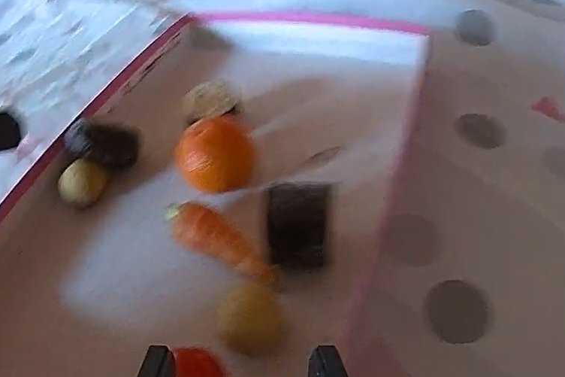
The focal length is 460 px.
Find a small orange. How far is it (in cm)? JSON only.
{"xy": [215, 153], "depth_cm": 21.6}
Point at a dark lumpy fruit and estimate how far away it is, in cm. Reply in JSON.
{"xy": [110, 146], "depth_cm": 24.4}
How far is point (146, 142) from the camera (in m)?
0.280
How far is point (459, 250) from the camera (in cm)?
19.6
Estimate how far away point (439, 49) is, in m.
0.295
